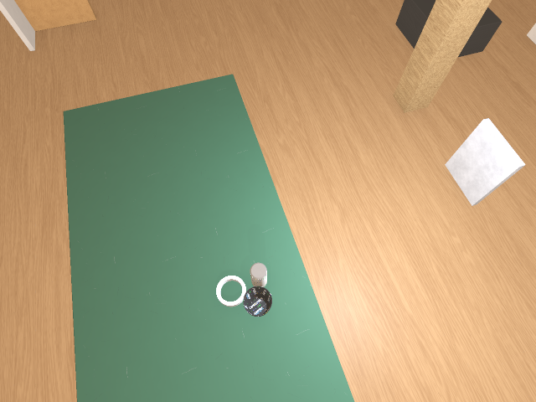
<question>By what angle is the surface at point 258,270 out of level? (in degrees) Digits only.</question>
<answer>0</answer>
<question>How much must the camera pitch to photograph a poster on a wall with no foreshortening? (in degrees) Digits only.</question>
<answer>63</answer>
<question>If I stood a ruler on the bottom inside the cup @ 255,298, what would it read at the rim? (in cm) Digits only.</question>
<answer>10.6</answer>
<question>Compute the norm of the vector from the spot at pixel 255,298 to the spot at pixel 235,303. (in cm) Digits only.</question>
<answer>6.9</answer>
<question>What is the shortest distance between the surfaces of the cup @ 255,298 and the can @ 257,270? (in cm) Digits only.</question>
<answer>1.6</answer>
